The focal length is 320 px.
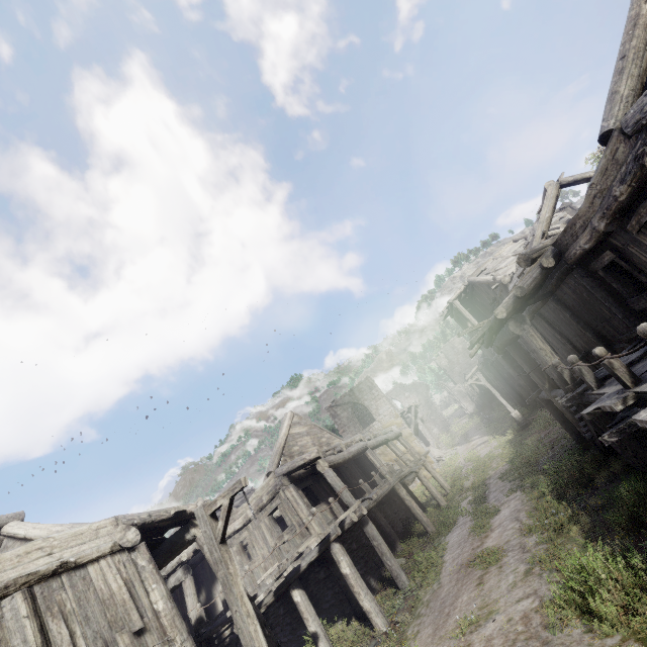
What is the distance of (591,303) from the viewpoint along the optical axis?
9156 millimetres

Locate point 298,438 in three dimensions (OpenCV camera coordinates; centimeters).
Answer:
(-139, 642, 1809)

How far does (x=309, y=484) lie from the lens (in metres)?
15.2

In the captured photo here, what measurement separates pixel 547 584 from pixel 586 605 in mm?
1121

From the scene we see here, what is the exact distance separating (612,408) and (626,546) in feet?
8.11

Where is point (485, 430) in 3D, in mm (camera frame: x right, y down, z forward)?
(16552, 10880, 33000)

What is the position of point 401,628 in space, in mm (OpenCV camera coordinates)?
(1966, 7648, 8117)

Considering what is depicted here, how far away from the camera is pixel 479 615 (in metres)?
6.29

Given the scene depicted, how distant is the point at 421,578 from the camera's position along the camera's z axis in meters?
10.5

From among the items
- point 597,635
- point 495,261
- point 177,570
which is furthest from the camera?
point 495,261

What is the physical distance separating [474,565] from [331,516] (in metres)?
7.47

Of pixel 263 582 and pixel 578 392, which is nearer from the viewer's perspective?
pixel 578 392

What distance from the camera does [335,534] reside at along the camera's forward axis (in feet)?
33.0

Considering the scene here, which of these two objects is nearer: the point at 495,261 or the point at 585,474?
the point at 585,474

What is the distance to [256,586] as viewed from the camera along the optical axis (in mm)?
11336

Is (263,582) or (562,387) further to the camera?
(263,582)

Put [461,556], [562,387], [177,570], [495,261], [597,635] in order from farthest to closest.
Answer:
[495,261] → [177,570] → [461,556] → [562,387] → [597,635]

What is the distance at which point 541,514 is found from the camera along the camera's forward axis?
8680 millimetres

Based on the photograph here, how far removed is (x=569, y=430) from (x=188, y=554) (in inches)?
627

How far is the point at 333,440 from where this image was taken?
20562 millimetres

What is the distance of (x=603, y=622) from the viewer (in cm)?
423

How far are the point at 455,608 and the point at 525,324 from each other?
278 inches

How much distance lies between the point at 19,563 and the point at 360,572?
37.2 feet
